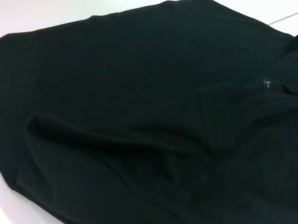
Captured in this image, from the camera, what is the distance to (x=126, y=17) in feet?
1.782

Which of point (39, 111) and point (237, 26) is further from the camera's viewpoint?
point (237, 26)

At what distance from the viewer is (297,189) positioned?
0.928 feet

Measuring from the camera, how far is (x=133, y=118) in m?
0.328

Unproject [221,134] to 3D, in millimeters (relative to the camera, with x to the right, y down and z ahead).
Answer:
(77, 24, 324)

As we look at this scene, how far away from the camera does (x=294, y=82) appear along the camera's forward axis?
41.5 centimetres

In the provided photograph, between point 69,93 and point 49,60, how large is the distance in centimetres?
7.9

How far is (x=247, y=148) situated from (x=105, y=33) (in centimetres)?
29.2

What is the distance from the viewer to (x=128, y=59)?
1.417ft

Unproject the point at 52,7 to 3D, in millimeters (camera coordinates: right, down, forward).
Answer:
(-175, -190, 557)

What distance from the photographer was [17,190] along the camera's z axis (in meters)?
0.249

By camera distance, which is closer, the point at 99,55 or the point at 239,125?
the point at 239,125

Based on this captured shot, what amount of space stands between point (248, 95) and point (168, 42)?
166mm

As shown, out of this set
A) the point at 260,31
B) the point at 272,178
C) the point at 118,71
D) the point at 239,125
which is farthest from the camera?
the point at 260,31

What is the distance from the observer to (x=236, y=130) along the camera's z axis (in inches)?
13.06

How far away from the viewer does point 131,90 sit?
375mm

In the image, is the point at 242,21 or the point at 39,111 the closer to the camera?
the point at 39,111

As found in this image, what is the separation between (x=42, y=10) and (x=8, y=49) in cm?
15.5

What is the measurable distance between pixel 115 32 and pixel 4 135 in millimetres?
265

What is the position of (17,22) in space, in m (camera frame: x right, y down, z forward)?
(-0.212, -0.145, 0.495)

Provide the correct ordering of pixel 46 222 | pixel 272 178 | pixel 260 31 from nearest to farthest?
pixel 46 222 < pixel 272 178 < pixel 260 31

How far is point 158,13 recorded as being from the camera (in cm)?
57.2

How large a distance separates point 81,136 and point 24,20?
0.983ft
